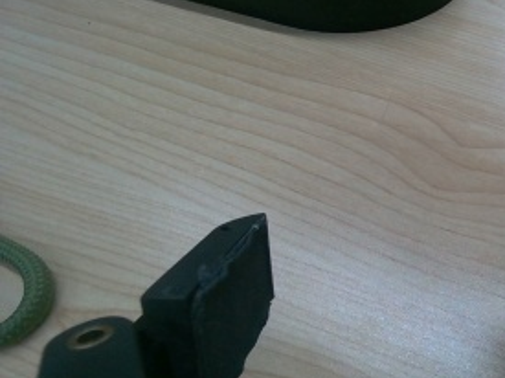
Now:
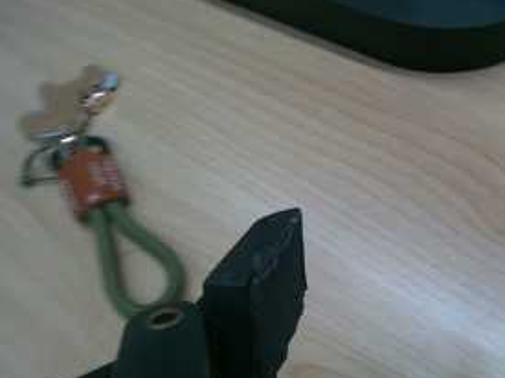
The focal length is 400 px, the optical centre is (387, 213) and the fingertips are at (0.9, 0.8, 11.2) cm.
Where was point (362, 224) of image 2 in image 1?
[278, 196]
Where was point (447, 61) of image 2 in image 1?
[362, 20]
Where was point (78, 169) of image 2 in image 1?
out of view
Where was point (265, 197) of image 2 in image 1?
[159, 180]
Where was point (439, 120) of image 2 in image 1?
[358, 79]
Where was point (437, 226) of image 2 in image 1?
[366, 188]
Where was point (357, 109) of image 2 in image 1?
[264, 76]
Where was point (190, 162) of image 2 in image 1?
[62, 151]
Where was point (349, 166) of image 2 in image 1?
[259, 135]
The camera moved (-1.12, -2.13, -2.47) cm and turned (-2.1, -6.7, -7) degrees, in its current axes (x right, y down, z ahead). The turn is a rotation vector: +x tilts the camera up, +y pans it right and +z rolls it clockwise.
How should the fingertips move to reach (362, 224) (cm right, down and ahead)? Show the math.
In image 1: (278, 196)
Lens distortion: small
Without the rotation = (278, 196) rotated by (2.1, 6.7, 7) degrees = (330, 172)
Disparity in y = 172 - 224 = -52 px
Pixels from centre = 172 - 213 = -41 px
Depth = (focal length * move down - pixels from centre * move ahead) / disparity = (400 * (-2.13) - (-41) * (-2.47)) / (-52) = (-852 - 101.27) / (-52) = -953.27 / (-52) = 18.3 cm
Right of the camera = (x - centre x) * depth / focal length = (362 - 387) * 18.3 / 400 = -1.1 cm
Down from the camera = (y - centre y) * depth / focal length = (224 - 213) * 18.3 / 400 = 0.5 cm
From the fingertips = (right, down, depth) - fingertips = (-1.1, 0.5, 18.3) - (0.9, 0.8, 11.2) = (-2.0, -0.3, 7.1) cm
If I closed now, would that point be between the fingertips? no
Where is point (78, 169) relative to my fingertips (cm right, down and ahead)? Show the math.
In image 1: out of view, so can't triangulate
Depth by eye ≈ 19.2 cm
Right of the camera ≈ -15.0 cm
Down from the camera ≈ -2.1 cm
From the fingertips = (right, down, depth) - fingertips = (-15.0, -2.1, 19.2) - (0.9, 0.8, 11.2) = (-15.9, -2.9, 8.0) cm
If I closed now, would that point be between the fingertips? no
